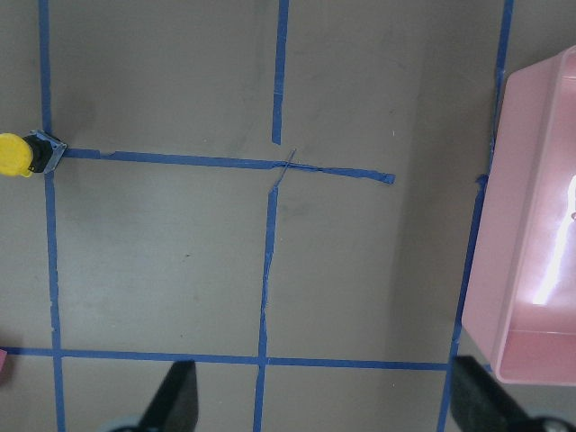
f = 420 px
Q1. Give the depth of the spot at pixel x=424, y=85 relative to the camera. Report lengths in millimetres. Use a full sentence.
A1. The photo places the spot at pixel x=424, y=85 at a depth of 446 mm.

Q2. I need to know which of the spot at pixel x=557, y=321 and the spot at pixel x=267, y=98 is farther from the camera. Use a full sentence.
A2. Between the spot at pixel x=267, y=98 and the spot at pixel x=557, y=321, the one that lies farther from the camera is the spot at pixel x=557, y=321.

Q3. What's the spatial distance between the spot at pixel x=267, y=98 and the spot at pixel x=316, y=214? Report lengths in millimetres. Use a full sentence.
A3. As the crow flies, the spot at pixel x=267, y=98 to the spot at pixel x=316, y=214 is 137 mm.

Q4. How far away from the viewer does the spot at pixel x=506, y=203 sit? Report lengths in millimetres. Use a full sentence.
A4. The range from the camera to the spot at pixel x=506, y=203 is 423 mm.

